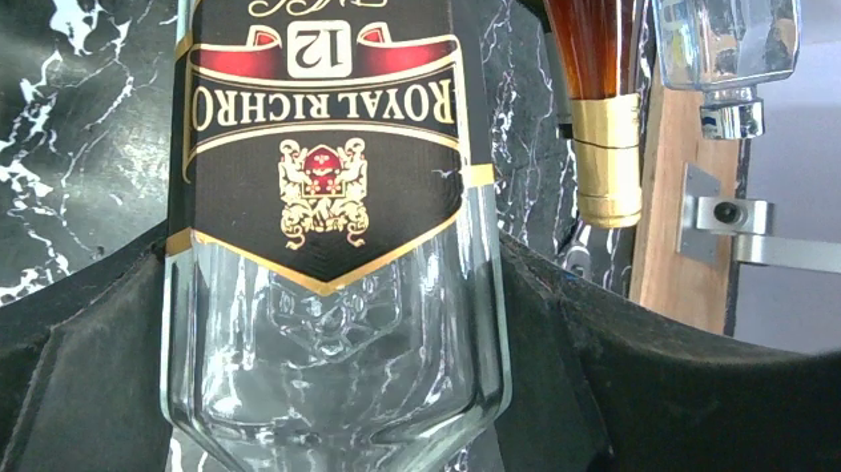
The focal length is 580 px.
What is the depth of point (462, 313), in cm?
10.0
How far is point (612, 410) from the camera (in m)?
0.064
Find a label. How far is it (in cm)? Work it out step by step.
Pixel: (332, 146)
Edges: (175, 106), (486, 120)
Apparent size = √((486 − 175)² + (120 − 106)²) = 311 px
Physical size ≈ 6.0 cm
Distance from the camera = focal length × physical size / apparent size = 580 × 6.0 / 311 = 11.2 cm
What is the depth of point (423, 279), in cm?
10.0
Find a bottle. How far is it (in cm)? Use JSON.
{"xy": [336, 372], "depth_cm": 9.6}
